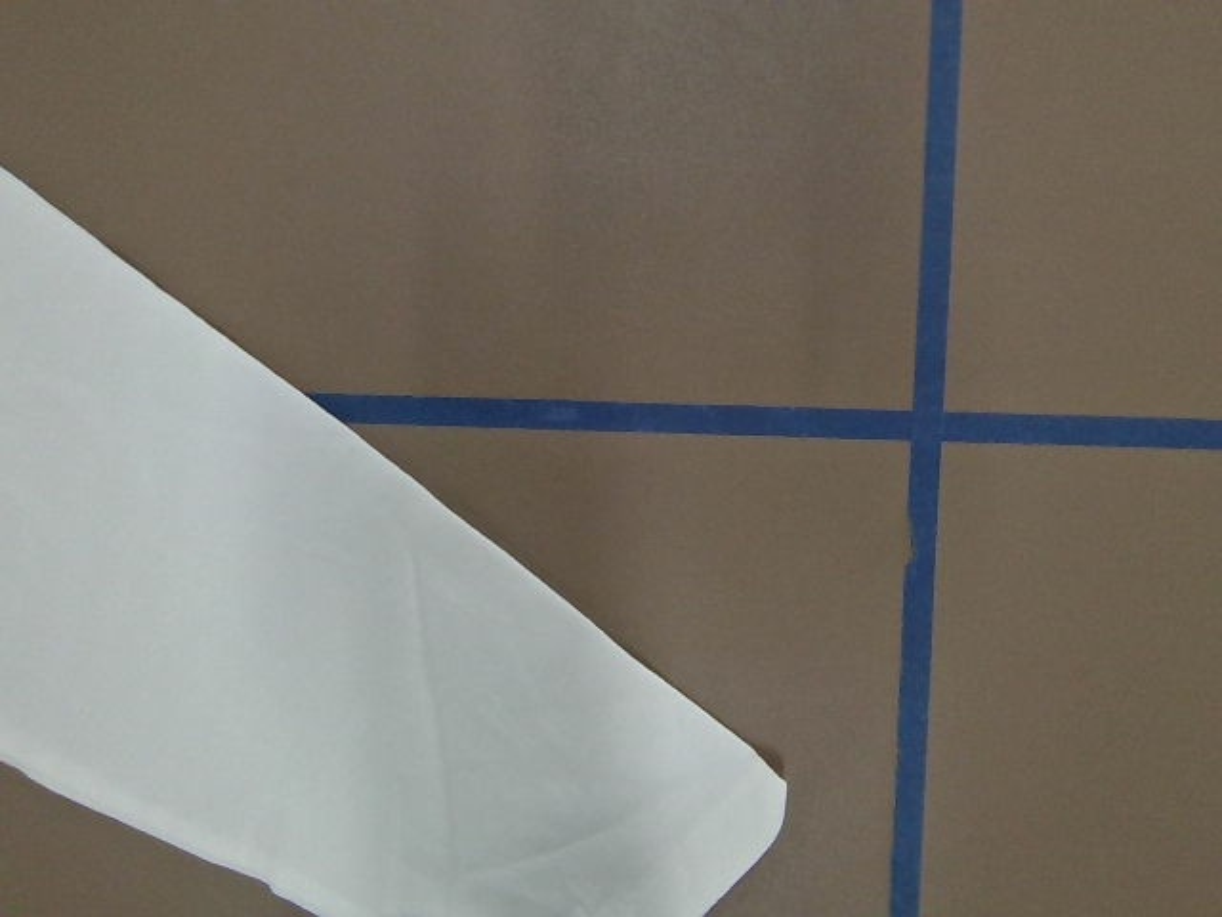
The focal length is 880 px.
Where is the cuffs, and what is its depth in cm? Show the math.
Location: (382, 686)
Edge pixels: (142, 830), (409, 475)
Span in the image = √((409 − 142)² + (830 − 475)²) = 444 px
True span ≈ 15.7 cm
Distance from the camera = focal length × true span / span in the image = 880 × 15.7 / 444 = 31.1 cm
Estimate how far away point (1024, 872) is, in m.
0.29
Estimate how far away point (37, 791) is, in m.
0.31
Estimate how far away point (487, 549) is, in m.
0.30
